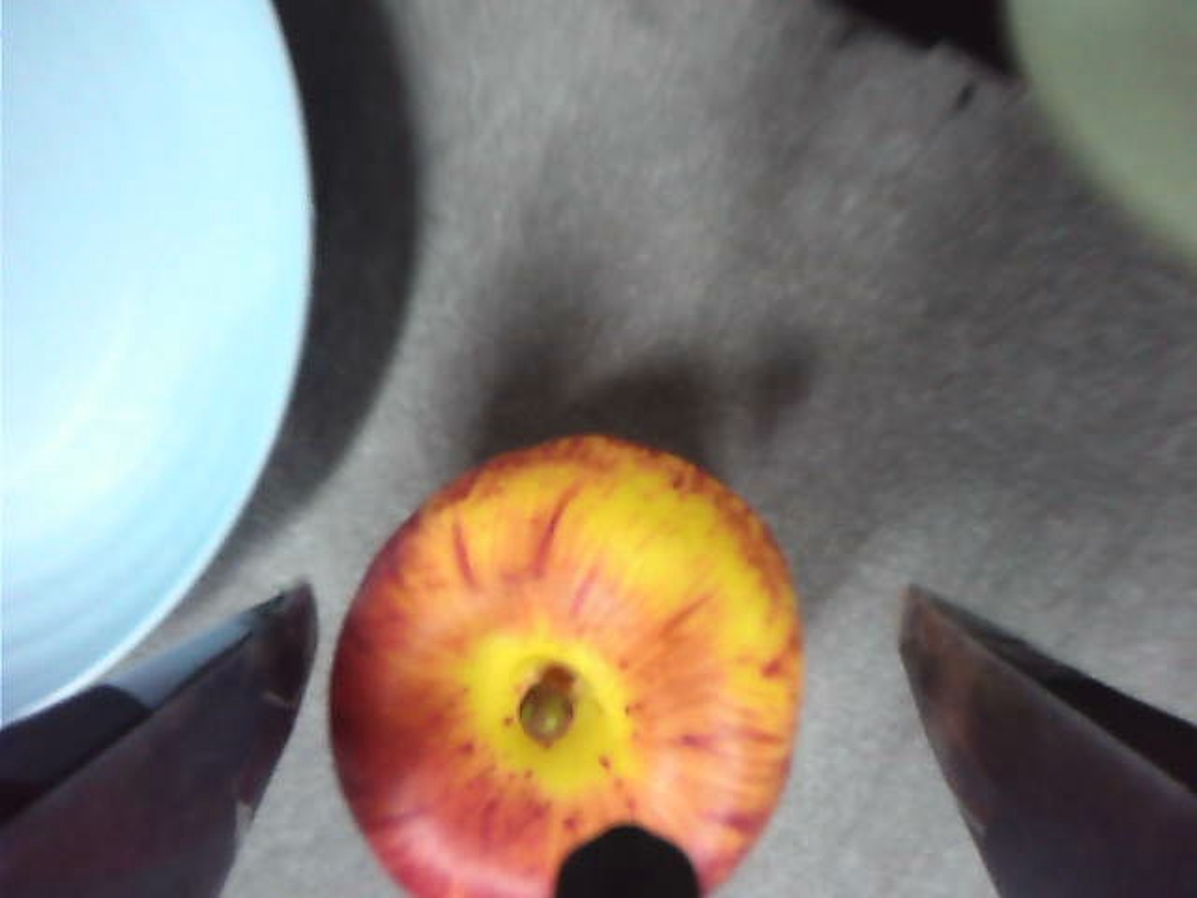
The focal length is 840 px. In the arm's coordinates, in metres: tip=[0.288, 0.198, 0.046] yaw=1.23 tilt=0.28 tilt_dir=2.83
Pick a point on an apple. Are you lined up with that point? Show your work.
Apple: at (571, 655)
Where the gripper would land: (612, 609)
Offset right in the image ≈ -0.006 m
Offset up in the image ≈ 0.001 m
Image right, in the arm's axes = (cos(yaw), sin(yaw)) = (cos(1.23), sin(1.23)) = (0.334, 0.942)
Image up, in the arm's axes = (-sin(yaw), cos(yaw)) = (-0.942, 0.334)
Move = offset right * image right + offset up * image up = -0.006 * (0.334, 0.942) + 0.001 * (-0.942, 0.334) = (-0.003, -0.005) m
Target = tip + move = (0.288, 0.198) + (-0.003, -0.005) = (0.285, 0.193) m
Distance to move = sqrt((-0.003)^2 + (-0.005)^2) = 0.006 m
Lined up (within 0.02 m)? 0.006 < 0.02, so yes
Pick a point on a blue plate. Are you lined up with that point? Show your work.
Blue plate: at (115, 318)
Where the gripper would land: (612, 609)
Offset right in the image ≈ -0.094 m
Offset up in the image ≈ 0.046 m
Image right, in the arm's axes = (cos(yaw), sin(yaw)) = (cos(1.23), sin(1.23)) = (0.334, 0.942)
Image up, in the arm's axes = (-sin(yaw), cos(yaw)) = (-0.942, 0.334)
Move = offset right * image right + offset up * image up = -0.094 * (0.334, 0.942) + 0.046 * (-0.942, 0.334) = (-0.075, -0.073) m
Target = tip + move = (0.288, 0.198) + (-0.075, -0.073) = (0.213, 0.125) m
Distance to move = sqrt((-0.075)^2 + (-0.073)^2) = 0.105 m
Lined up (within 0.02 m)? 0.105 >= 0.02, so no
